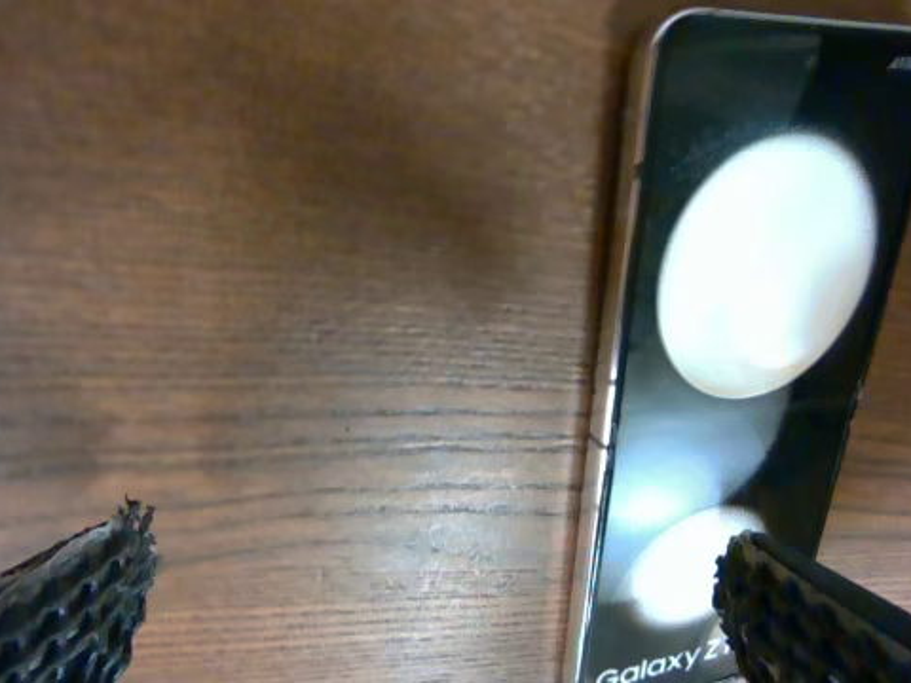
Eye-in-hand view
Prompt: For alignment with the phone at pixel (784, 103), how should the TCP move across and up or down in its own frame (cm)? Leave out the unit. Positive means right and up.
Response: 6.5, 6.2

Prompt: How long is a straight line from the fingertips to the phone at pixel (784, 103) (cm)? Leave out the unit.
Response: 10.5

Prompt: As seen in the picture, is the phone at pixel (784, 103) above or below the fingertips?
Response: above

